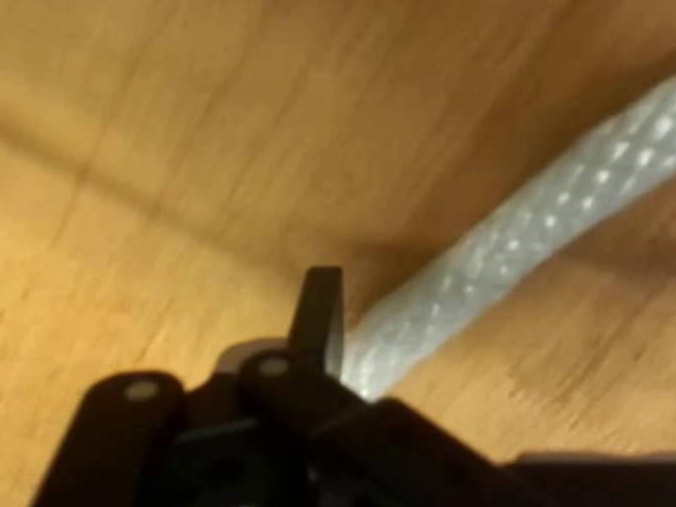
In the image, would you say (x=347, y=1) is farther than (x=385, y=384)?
No

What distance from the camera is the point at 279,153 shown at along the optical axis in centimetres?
16.1

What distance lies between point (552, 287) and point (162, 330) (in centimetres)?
9.6

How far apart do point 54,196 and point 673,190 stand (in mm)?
139

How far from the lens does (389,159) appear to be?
0.521ft

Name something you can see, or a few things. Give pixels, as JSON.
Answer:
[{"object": "rope", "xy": [663, 124]}]

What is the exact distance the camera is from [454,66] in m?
0.147

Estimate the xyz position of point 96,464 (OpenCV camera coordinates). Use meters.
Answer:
(-0.030, 0.026, 0.096)

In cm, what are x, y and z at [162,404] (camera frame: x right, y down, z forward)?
(-2.4, 2.1, 10.7)

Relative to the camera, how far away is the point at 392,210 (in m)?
0.164

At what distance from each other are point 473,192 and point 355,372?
0.176 ft

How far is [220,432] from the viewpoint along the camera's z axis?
113 millimetres

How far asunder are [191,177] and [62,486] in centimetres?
8.7

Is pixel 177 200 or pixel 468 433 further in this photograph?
pixel 468 433

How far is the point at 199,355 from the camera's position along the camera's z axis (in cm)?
19.1

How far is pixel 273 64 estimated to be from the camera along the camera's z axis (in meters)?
0.152

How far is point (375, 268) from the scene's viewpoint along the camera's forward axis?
0.172 m

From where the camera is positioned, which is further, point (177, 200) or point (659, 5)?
point (177, 200)
